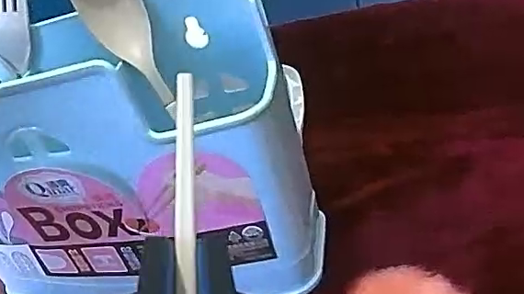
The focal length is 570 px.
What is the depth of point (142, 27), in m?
0.254
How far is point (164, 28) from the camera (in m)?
0.260
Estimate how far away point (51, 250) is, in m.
0.273
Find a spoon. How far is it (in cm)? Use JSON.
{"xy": [109, 16], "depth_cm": 25.1}
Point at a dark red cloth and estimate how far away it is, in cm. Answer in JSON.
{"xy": [500, 172], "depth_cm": 26.7}
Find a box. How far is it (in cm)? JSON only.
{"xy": [105, 153], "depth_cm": 22.5}
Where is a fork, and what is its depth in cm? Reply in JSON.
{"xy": [8, 20], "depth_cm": 27.5}
